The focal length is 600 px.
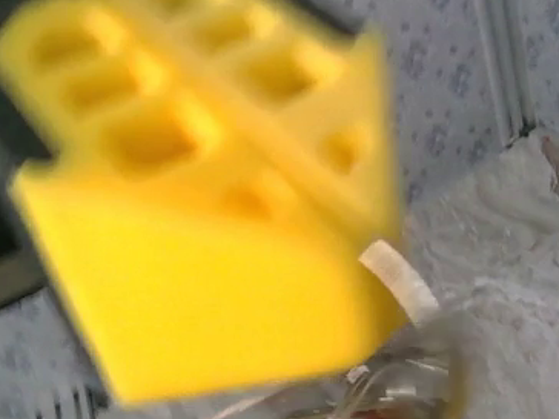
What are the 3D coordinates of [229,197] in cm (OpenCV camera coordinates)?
(-0.5, -0.1, 6.2)

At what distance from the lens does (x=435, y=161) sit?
2.887 feet

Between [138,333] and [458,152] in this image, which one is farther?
[458,152]

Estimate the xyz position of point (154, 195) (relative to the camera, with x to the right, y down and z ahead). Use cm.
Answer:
(-1.3, -0.1, 6.1)

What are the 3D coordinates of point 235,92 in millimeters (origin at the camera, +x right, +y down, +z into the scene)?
(-5, -14, 72)

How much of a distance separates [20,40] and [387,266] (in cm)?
5.7

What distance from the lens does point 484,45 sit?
0.816 metres

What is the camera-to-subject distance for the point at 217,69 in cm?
7.6

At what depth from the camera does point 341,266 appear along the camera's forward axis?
0.187ft

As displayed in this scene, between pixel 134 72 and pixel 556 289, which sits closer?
pixel 134 72

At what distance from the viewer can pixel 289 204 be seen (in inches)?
2.41

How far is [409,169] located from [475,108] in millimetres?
125

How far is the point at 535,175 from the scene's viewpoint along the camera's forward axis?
0.774m

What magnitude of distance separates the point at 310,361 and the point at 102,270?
0.080 ft

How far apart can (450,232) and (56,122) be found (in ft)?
2.402

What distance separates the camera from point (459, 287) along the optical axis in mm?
686

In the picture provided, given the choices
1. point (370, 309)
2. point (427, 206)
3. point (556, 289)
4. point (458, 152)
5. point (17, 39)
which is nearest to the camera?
point (370, 309)

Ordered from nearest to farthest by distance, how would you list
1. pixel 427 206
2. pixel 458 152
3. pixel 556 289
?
pixel 556 289
pixel 427 206
pixel 458 152

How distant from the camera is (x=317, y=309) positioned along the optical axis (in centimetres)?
6.0

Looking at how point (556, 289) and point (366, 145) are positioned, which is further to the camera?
point (556, 289)

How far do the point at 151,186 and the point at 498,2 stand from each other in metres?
0.810

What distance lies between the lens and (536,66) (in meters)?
0.804
